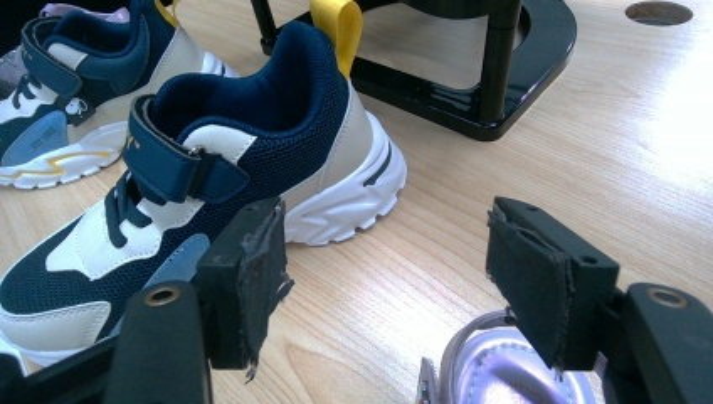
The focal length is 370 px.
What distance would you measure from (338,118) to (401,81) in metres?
0.135

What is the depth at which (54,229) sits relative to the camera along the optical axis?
0.256 metres

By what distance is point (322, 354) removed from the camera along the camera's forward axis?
17.5 cm

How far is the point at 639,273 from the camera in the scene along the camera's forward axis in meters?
0.178

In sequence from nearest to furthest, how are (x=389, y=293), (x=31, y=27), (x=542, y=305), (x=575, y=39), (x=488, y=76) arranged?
(x=542, y=305), (x=389, y=293), (x=488, y=76), (x=31, y=27), (x=575, y=39)

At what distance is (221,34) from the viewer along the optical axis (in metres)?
0.429

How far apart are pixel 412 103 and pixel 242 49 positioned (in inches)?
8.74

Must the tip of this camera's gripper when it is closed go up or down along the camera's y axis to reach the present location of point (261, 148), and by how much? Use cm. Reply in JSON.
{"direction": "up", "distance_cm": 2.9}

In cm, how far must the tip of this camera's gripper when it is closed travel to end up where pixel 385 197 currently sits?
10.1

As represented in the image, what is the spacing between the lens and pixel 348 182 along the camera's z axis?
0.196m

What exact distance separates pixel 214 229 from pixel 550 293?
0.457 ft

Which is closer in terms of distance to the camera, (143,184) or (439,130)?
(143,184)

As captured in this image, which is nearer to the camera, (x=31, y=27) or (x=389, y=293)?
(x=389, y=293)

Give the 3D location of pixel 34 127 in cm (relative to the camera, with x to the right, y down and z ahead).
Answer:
(-22.9, -5.3, 25.9)

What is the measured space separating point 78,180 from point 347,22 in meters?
0.254

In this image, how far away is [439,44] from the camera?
0.341 metres

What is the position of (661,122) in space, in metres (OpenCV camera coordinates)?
(0.202, -0.052, 0.240)

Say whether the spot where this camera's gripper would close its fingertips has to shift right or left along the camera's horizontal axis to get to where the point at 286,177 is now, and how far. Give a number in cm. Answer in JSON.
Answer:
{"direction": "left", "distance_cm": 4.1}

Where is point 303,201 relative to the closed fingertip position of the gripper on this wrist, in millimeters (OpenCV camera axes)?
(-36, -7, 75)

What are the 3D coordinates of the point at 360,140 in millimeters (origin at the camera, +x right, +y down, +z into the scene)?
(3, -32, 194)

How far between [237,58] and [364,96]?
0.543ft

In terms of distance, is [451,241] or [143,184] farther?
[451,241]

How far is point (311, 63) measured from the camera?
0.551 feet

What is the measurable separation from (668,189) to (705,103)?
0.091m

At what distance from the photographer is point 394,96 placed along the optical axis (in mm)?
286

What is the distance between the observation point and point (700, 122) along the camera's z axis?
0.772 ft

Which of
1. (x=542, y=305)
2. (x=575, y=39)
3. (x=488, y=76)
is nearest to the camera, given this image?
(x=542, y=305)
